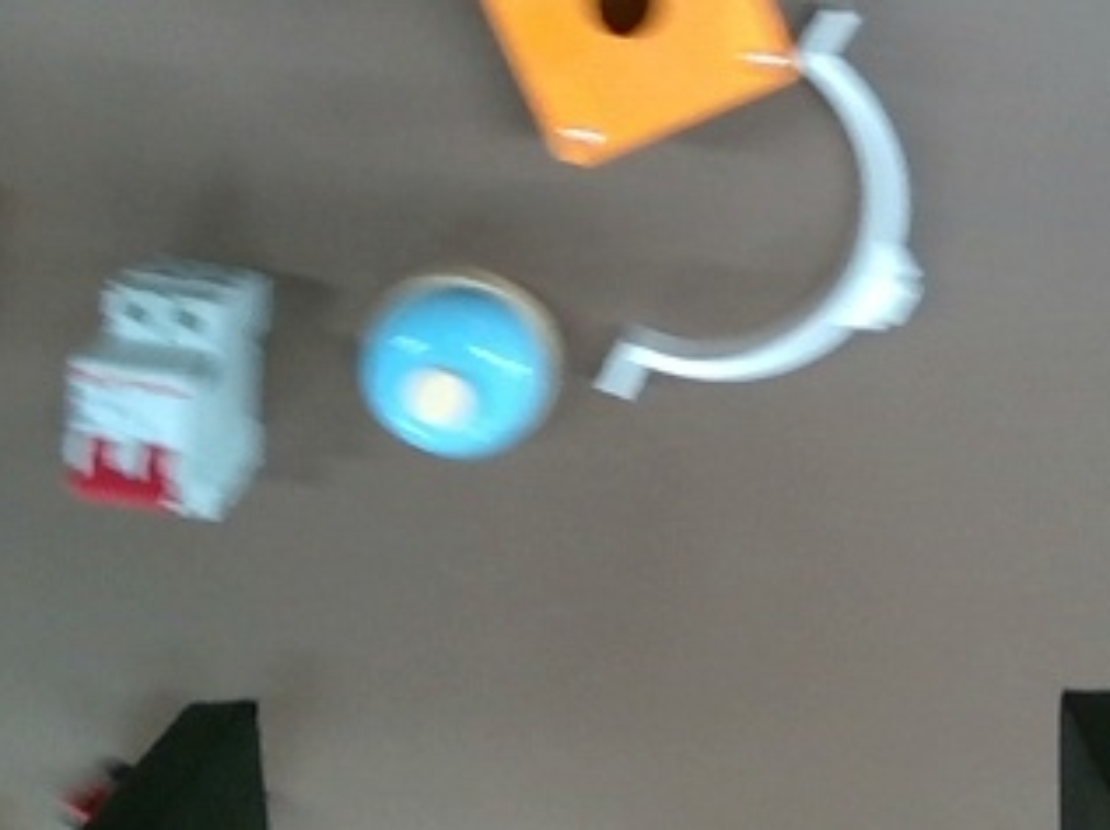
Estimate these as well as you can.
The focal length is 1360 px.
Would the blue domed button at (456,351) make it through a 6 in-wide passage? Yes.
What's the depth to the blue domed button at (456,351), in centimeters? The blue domed button at (456,351) sits about 44.8 cm away.
